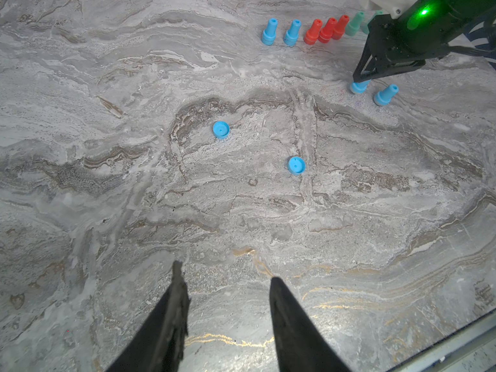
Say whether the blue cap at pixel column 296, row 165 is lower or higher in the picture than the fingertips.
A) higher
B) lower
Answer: A
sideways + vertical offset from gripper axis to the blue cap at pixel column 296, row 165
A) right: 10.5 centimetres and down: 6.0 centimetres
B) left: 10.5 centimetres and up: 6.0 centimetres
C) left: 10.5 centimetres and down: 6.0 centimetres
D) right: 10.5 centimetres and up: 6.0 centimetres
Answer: A
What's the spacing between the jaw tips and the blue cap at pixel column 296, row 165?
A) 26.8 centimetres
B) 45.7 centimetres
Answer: A
